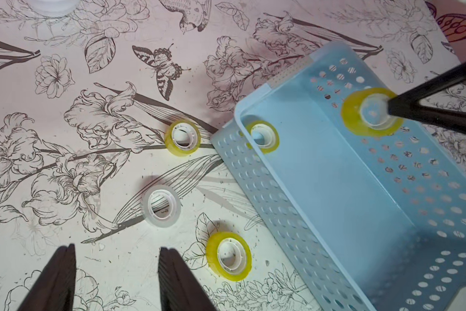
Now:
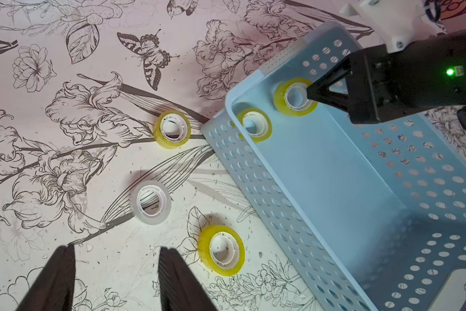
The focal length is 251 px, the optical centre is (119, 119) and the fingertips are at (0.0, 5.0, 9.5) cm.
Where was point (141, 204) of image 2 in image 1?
[152, 208]
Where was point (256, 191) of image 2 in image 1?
[263, 200]
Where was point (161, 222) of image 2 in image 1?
[170, 225]
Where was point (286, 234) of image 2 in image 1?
[293, 243]
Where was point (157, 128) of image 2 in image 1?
[168, 136]
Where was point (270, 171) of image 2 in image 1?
[277, 180]
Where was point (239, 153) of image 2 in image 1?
[247, 162]
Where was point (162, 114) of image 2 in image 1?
[173, 123]
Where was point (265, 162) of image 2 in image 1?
[272, 171]
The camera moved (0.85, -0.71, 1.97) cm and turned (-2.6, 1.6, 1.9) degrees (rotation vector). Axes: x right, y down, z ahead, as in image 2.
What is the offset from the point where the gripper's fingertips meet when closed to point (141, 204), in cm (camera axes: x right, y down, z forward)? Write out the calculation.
Same point in image 1: (152, 208)
Lens distortion: small, but non-square pixels can throw off triangulation
Depth ≈ 30.1 cm
Right of the camera ≈ 2.7 cm
Down from the camera ≈ 9.7 cm
From the fingertips = (right, down, depth) - fingertips = (2.7, 9.7, 30.1) - (0.0, 5.0, 9.5) = (2.7, 4.7, 20.6) cm
If I closed now, would that point be between the fingertips? no
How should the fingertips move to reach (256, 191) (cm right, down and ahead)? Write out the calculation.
Same point in image 1: (263, 200)
Lens distortion: small
Without the rotation = (263, 200) rotated by (2.6, -1.6, -1.9) degrees = (254, 182)
Disparity in y = 182 - 191 = -9 px, too small to triangulate
Depth ≈ 28.6 cm
Right of the camera ≈ 15.7 cm
Down from the camera ≈ 7.8 cm
From the fingertips = (right, down, depth) - fingertips = (15.7, 7.8, 28.6) - (0.0, 5.0, 9.5) = (15.7, 2.8, 19.1) cm
If I closed now, would that point be between the fingertips? no
